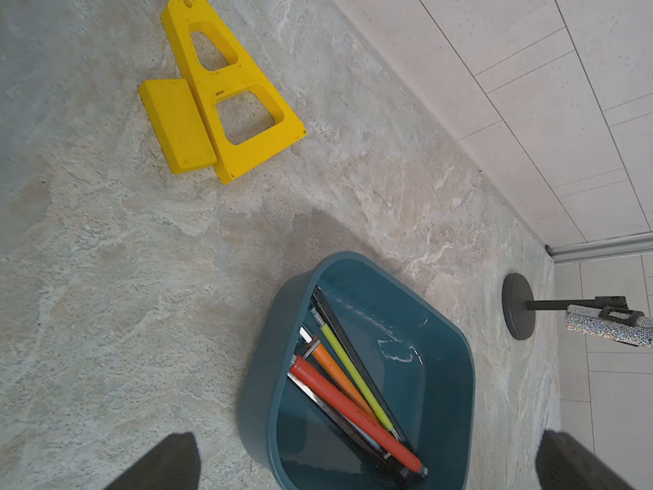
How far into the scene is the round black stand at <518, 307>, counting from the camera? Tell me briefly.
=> That's 0.606 m.
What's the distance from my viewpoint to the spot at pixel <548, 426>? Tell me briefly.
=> It's 0.652 m away.
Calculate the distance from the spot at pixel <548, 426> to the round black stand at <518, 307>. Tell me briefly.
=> Somewhere around 0.238 m.
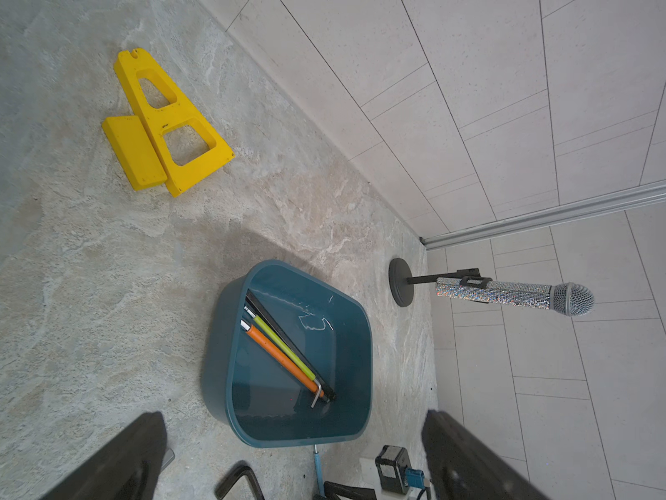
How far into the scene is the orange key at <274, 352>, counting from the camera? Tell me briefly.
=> That's 0.328 m.
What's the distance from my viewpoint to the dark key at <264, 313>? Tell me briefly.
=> It's 0.328 m away.
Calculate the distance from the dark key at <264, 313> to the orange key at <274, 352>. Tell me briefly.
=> Somewhere around 0.046 m.
